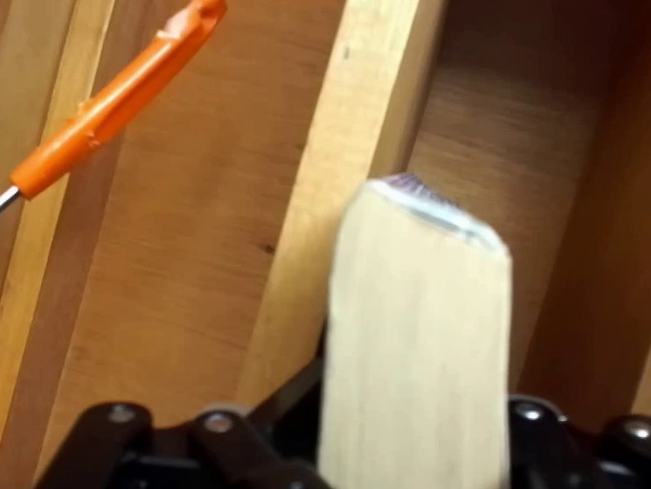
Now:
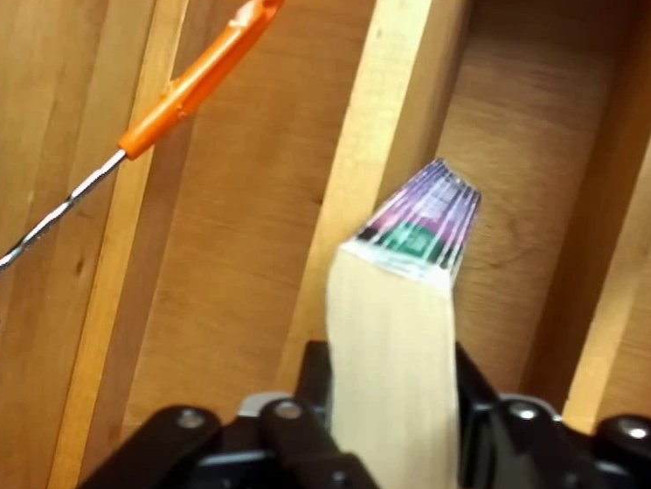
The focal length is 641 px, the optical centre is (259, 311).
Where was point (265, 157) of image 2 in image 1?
[203, 193]
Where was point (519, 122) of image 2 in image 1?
[494, 166]
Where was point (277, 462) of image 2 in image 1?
on the gripper
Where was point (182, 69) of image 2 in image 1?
[104, 87]
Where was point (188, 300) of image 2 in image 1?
[109, 358]
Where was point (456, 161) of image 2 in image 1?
hidden
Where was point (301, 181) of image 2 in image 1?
[245, 223]
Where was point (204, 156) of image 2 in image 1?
[132, 189]
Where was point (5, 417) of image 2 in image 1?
out of view
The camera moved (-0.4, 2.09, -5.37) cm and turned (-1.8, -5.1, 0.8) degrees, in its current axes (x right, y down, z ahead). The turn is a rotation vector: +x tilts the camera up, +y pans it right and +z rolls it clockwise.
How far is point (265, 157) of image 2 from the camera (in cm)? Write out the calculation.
Match in image 1: (203, 193)
Lens distortion: small
With the camera's turn undone = (203, 193) rotated by (1.8, 5.1, -0.8) degrees = (258, 173)
Disparity in y = 173 − 157 = 16 px
Pixels from centre = 173 − 311 = -138 px
Depth = (focal length × move down − pixels from centre × move ahead) ÷ disparity = (641 × 2.09 − (-138) × (-5.37)) ÷ 16 = (1339.69 − 741.06) ÷ 16 = 598.63 ÷ 16 = 37.4 cm
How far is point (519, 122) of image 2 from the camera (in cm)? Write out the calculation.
Match in image 1: (494, 166)
Lens distortion: small
With the camera's turn undone = (494, 166) rotated by (1.8, 5.1, -0.8) degrees = (561, 135)
Disparity in x = 561 − 519 = 42 px
Pixels from centre = 561 − 259 = 302 px
Depth = (focal length × move right − pixels from centre × move ahead) ÷ disparity = (641 × (-0.4) − 302 × (-5.37)) ÷ 42 = (-256.4 − (-1621.74)) ÷ 42 = 1365.34 ÷ 42 = 32.5 cm
